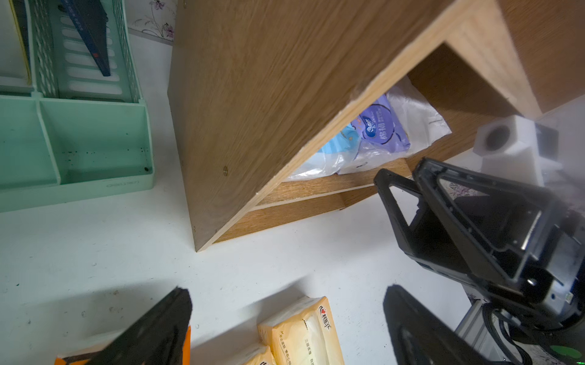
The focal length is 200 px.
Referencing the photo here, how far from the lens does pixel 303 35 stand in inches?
3.39

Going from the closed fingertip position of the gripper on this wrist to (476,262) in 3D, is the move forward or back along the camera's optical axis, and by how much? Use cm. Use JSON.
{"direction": "forward", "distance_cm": 4.3}

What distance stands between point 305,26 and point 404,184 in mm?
156

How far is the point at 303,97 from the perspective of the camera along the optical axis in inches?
3.51

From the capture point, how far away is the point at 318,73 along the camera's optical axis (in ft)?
0.267

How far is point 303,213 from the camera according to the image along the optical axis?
38.9cm

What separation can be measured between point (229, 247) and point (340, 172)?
19.6 centimetres

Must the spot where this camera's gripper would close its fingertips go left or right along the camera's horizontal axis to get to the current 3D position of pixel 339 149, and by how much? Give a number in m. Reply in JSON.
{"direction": "right", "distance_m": 0.042}

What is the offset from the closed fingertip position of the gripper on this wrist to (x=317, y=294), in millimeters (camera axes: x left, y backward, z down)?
(-50, -263, 137)

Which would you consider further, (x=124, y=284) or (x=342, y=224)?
(x=342, y=224)

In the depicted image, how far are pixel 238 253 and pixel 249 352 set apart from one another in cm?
11.6

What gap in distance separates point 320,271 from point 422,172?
11.31 inches

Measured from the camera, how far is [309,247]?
1.271 ft

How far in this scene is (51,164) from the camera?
22.2 cm

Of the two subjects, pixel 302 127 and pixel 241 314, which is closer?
pixel 302 127

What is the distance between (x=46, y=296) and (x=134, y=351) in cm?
24.4

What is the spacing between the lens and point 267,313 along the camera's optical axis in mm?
302

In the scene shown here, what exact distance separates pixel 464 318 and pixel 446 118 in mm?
581

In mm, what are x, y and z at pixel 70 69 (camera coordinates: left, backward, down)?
(308, -288, -147)

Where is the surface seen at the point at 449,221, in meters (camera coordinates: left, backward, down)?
(-0.112, -0.143, 0.027)

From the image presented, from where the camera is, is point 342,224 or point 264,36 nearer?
point 264,36

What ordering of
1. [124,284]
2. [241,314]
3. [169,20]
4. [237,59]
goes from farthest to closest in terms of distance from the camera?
[169,20] > [241,314] > [124,284] > [237,59]

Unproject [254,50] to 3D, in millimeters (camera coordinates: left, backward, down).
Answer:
(20, -118, -70)

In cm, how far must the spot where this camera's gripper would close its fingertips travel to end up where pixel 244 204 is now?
6.9

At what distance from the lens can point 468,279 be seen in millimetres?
153

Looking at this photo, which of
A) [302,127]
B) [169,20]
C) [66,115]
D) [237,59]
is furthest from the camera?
[169,20]

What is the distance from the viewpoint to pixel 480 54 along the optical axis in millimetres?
71
